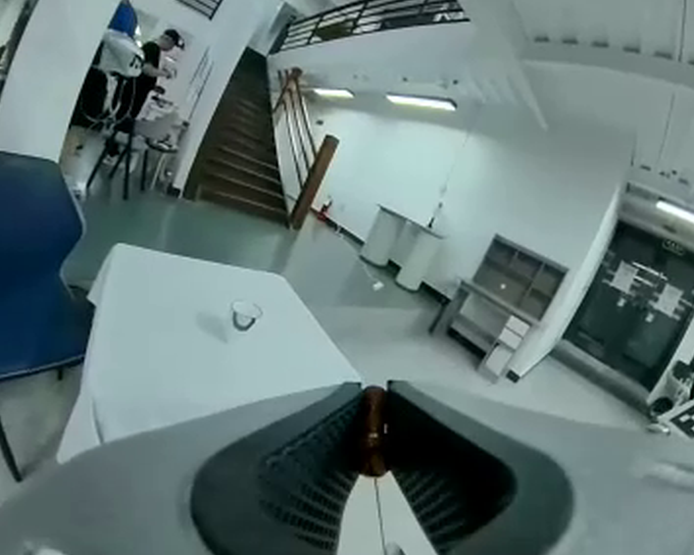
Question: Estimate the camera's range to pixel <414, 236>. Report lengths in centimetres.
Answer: 375.3 cm

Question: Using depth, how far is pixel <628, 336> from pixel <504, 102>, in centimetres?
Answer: 443.7 cm

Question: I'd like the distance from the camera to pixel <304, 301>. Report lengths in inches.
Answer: 84.3 in

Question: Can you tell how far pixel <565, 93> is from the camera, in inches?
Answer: 83.3 in

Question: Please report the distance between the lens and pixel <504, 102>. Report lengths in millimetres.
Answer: 3037 mm

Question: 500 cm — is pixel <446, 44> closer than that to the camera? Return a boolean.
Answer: true

